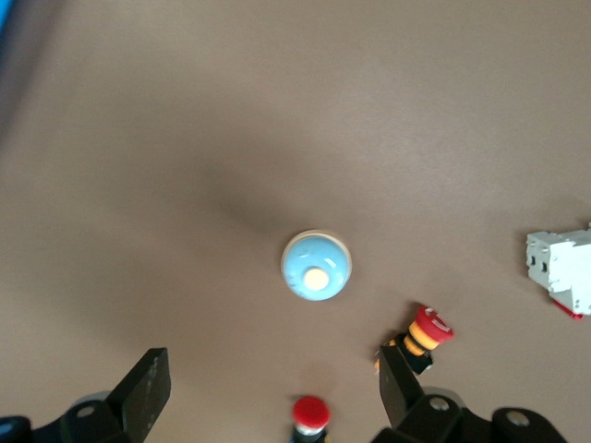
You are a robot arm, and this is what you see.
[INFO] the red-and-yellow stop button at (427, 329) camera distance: 31.7 centimetres
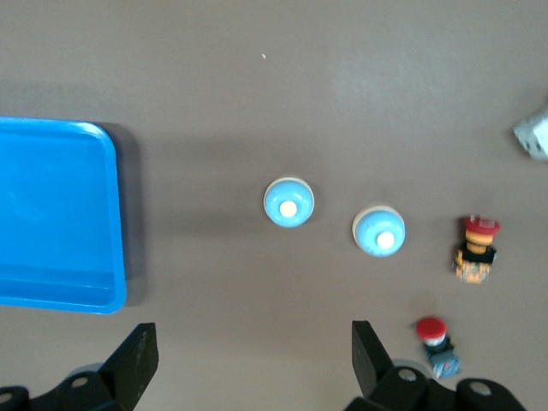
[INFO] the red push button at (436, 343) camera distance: 43.4 centimetres
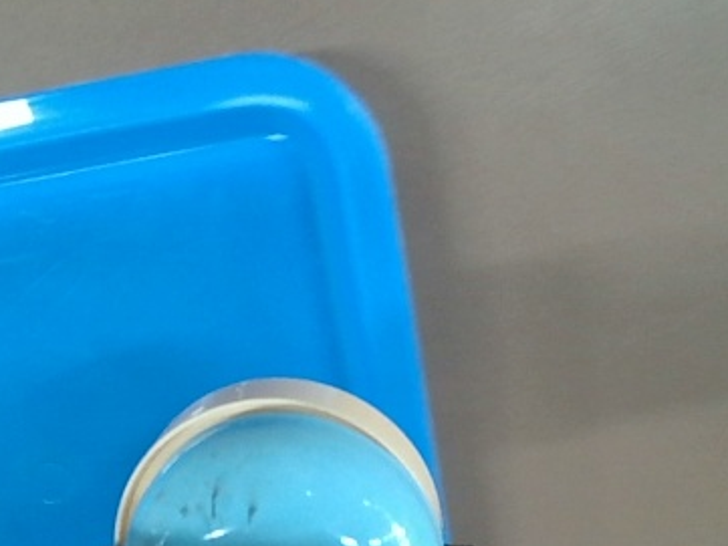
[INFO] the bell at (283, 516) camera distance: 11.8 centimetres
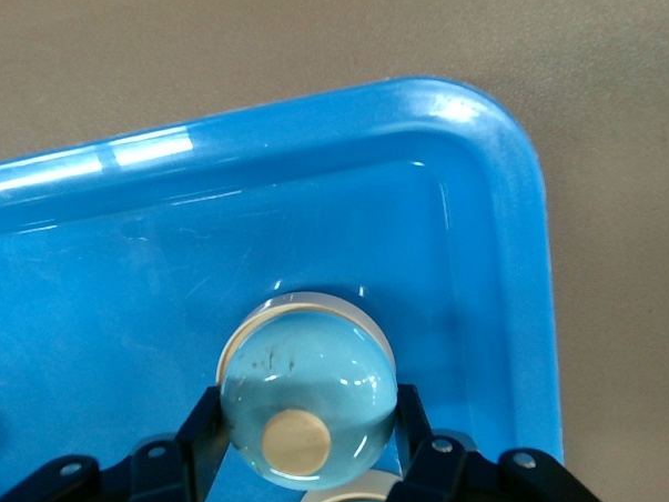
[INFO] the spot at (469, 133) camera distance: 11.4 centimetres
